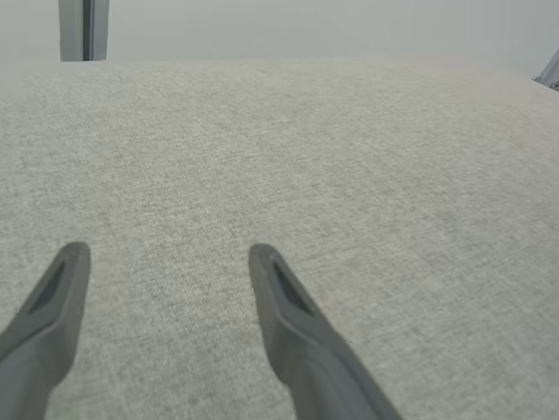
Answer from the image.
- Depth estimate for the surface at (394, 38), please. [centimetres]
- About 81.9 centimeters from the camera.
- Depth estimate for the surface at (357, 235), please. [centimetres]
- About 17.8 centimeters from the camera.
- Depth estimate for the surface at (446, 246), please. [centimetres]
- About 18.9 centimeters from the camera.
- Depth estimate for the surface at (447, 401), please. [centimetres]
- About 13.2 centimeters from the camera.
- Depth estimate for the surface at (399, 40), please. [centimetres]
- About 82.7 centimeters from the camera.
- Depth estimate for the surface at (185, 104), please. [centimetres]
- About 23.2 centimeters from the camera.
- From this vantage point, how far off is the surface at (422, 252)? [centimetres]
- Close to 18.2 centimeters.
